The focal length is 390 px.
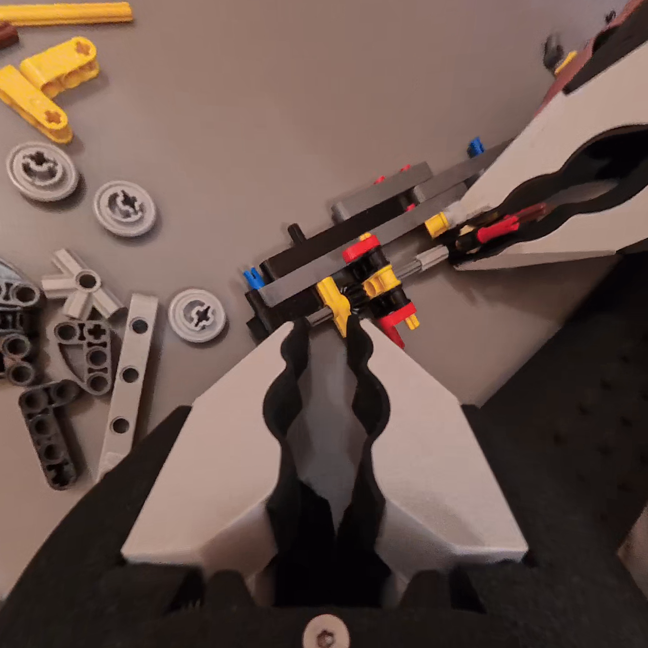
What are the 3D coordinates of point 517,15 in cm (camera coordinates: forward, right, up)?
(24.1, 11.0, 17.0)

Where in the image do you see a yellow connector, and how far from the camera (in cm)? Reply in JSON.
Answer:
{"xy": [333, 300], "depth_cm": 15.2}

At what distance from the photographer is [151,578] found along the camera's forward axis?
56mm

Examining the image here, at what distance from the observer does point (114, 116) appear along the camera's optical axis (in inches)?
5.78

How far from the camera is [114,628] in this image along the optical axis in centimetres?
5.0

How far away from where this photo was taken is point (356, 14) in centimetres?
19.6

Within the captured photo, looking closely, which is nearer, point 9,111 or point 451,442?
point 451,442

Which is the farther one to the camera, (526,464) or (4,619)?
(526,464)

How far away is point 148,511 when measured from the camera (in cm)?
6.7

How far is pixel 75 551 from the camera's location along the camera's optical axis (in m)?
0.060

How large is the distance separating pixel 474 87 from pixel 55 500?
25.9 centimetres

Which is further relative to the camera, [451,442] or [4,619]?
[451,442]

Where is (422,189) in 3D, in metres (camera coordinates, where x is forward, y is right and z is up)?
(0.182, 0.044, 0.058)

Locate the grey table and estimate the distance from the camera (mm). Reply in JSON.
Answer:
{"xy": [270, 81], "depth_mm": 173}

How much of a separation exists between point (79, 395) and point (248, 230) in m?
0.083

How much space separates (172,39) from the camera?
16.0 cm

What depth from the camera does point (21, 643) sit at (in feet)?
0.159

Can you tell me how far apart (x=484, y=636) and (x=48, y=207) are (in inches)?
6.29

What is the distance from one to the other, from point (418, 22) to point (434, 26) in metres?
0.010
